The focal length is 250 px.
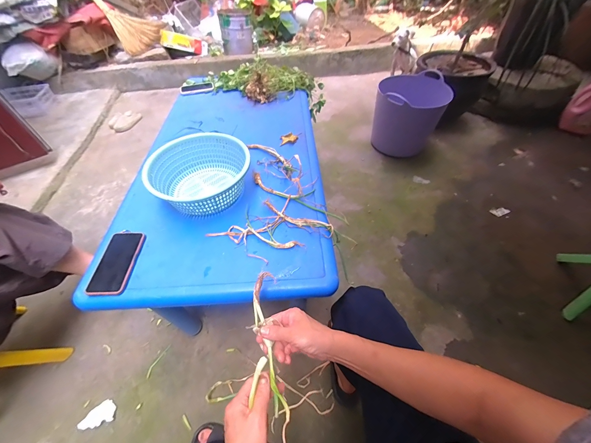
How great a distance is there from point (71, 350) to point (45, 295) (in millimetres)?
339

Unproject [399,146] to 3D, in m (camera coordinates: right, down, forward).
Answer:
(0.617, -0.448, 1.491)

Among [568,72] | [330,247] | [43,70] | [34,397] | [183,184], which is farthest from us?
[43,70]

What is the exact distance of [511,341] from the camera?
882 mm

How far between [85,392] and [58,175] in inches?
50.54

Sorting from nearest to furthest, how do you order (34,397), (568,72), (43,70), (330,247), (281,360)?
(281,360), (330,247), (34,397), (568,72), (43,70)

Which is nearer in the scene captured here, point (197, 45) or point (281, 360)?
point (281, 360)

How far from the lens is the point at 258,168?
78.6 cm

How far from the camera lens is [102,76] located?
2.005 metres

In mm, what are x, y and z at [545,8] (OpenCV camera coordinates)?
(1155, -982, 1158)

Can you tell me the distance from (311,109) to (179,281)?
92.3 centimetres

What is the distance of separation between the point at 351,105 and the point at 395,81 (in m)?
0.670

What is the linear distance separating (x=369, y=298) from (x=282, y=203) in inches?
12.91

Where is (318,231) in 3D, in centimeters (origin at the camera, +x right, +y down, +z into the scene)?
(6.0, 2.6, 64.4)

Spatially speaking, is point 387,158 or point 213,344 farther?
point 387,158

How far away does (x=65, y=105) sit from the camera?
1939 mm

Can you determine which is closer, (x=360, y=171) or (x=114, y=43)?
(x=360, y=171)

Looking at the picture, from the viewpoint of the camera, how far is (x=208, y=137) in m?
0.750

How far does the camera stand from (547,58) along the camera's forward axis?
4.512ft

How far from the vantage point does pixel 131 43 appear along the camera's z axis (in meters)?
2.069

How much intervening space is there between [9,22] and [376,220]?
2.819 metres

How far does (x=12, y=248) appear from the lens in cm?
67.3

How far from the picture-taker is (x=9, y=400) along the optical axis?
83.1cm
